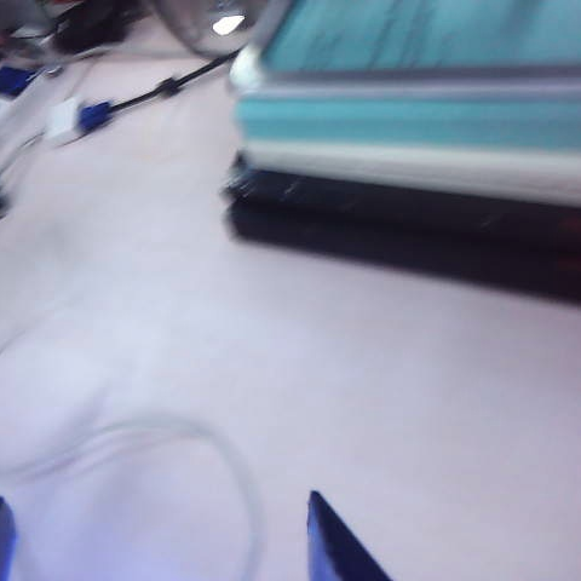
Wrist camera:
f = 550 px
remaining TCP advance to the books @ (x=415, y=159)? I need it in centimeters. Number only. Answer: 26
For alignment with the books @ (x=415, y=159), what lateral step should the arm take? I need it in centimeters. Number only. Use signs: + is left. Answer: -12
